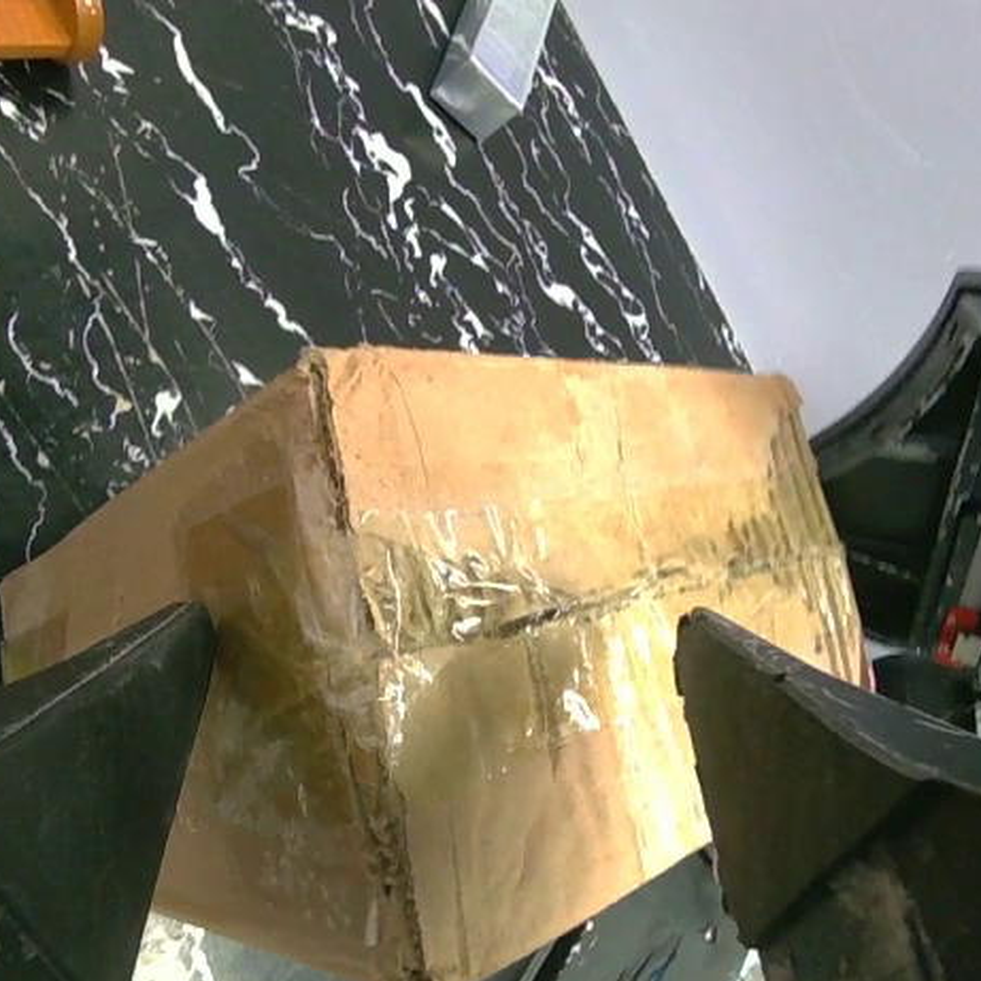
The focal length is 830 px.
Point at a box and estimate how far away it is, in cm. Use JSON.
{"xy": [443, 554], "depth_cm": 13.7}
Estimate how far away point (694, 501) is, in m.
0.191
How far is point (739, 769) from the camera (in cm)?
11.7
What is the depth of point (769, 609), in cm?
19.8
